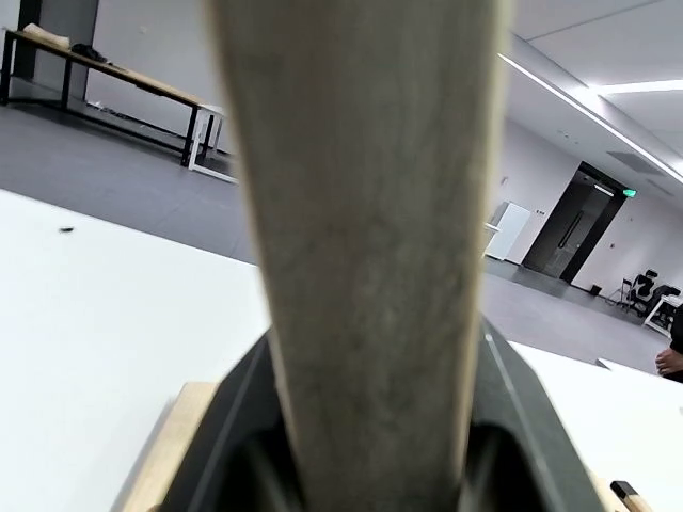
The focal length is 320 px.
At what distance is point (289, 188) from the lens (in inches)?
1.61

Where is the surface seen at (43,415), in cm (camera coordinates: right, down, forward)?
(-20.3, 9.4, 20.9)

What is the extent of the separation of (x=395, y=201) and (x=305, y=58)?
0.019m

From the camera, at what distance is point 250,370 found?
0.064 m

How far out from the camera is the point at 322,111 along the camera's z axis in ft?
0.124

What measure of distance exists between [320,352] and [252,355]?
0.084 feet

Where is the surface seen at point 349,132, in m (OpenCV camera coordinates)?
(0.000, -0.017, 0.039)

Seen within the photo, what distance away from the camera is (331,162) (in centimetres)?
4.0

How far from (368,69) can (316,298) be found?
2.9 cm

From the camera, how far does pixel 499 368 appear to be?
6.2cm

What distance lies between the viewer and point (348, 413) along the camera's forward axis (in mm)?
53

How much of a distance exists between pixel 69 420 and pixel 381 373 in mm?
266

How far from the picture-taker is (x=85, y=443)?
8.11 inches

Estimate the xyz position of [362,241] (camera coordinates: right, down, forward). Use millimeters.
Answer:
(1, -4, 43)

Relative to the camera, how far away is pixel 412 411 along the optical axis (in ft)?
0.175

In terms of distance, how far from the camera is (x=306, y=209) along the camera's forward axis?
0.042 metres
